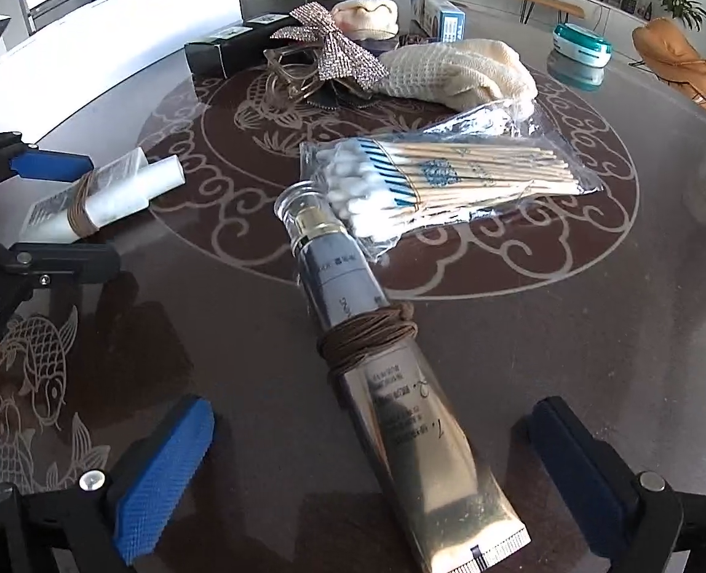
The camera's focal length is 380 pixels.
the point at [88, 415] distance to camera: 10.7 centimeters
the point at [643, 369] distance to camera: 11.1 centimeters
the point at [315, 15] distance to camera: 18.7 centimeters
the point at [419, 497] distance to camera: 8.1 centimeters
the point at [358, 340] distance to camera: 9.5 centimeters
